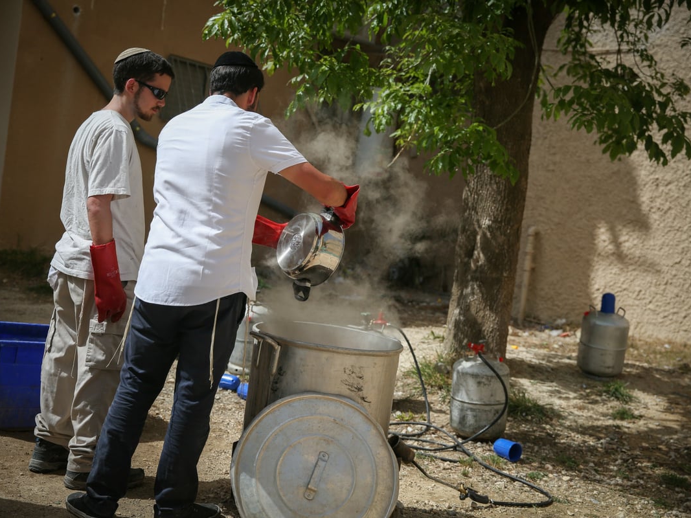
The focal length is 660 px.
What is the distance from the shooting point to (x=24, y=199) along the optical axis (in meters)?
7.76

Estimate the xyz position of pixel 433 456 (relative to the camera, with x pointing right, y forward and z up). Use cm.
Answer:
(55, 415, -124)

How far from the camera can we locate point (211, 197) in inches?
97.5

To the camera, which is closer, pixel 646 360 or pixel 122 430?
pixel 122 430

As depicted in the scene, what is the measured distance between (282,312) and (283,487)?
260cm

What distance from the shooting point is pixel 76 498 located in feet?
8.71

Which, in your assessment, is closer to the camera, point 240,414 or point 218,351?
point 218,351

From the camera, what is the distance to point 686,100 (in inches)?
308

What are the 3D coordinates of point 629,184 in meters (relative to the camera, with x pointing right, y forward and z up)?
(3.53, 8.27, 0.92)

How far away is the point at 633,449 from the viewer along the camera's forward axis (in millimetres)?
4712

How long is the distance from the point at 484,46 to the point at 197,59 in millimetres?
5641

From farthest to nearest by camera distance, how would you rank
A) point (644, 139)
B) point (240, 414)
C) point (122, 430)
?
point (644, 139) → point (240, 414) → point (122, 430)

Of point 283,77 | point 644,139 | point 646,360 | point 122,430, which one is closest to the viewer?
point 122,430

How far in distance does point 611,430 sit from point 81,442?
12.7ft

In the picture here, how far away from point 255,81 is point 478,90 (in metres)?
3.50

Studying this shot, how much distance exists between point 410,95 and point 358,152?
4.96 m

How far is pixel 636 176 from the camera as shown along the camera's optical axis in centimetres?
820

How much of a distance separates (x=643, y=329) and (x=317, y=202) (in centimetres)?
474

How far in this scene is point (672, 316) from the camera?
26.2 ft

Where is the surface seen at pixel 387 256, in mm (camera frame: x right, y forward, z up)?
(675, 10623, 36)

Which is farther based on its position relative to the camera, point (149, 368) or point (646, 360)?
point (646, 360)

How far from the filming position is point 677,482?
163 inches

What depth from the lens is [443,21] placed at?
4.35 m
